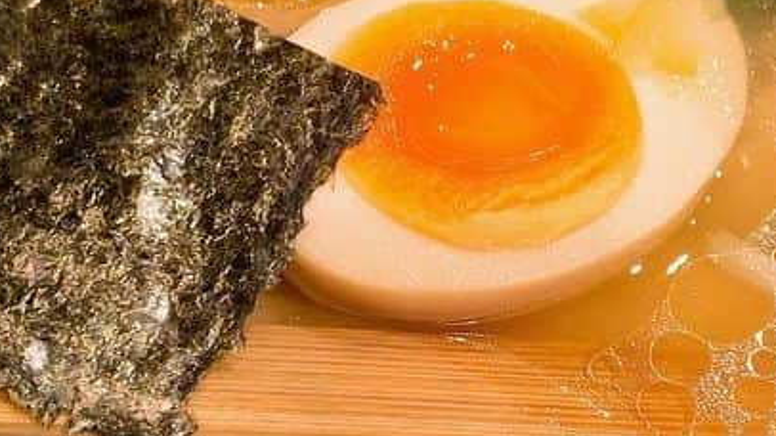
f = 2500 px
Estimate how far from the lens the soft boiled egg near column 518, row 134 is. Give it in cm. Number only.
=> 26.5
